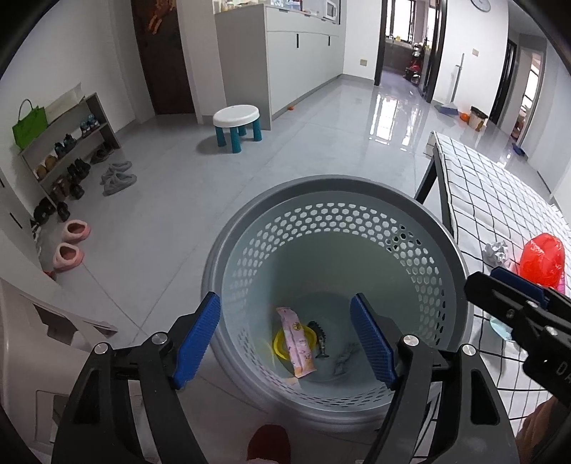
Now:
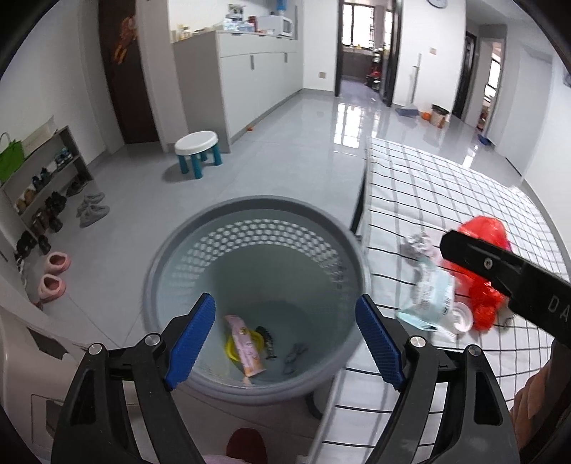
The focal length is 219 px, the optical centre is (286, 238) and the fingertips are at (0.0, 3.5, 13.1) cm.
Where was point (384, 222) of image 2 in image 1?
[467, 224]
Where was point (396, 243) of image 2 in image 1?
[480, 249]
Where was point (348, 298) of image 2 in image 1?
[435, 301]
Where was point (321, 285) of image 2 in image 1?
[394, 281]
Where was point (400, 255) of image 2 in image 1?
[483, 262]
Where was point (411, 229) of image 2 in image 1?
[487, 235]
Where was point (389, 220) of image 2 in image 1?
[470, 222]
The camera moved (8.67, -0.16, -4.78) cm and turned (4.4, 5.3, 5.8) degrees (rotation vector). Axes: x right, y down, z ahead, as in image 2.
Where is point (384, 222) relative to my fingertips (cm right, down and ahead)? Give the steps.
Match in image 1: (467, 224)
Lens distortion: too large to triangulate
Depth by eye ~ 30.8 cm
Right of the camera ~ 15.0 cm
Down from the camera ~ -2.5 cm
From the fingertips = (right, down, depth) - fingertips = (15.0, -2.5, 30.8) - (0.0, 3.5, 13.1) = (15.0, -6.0, 17.7) cm
Would the fingertips close on that exact spot? no
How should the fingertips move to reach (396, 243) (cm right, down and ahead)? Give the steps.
Match in image 1: (480, 249)
Lens distortion: too large to triangulate
Depth by eye ~ 27.9 cm
Right of the camera ~ 15.4 cm
Down from the camera ~ 0.7 cm
From the fingertips = (right, down, depth) - fingertips = (15.4, 0.7, 27.9) - (0.0, 3.5, 13.1) = (15.4, -2.8, 14.8) cm
Would the fingertips close on that exact spot? no
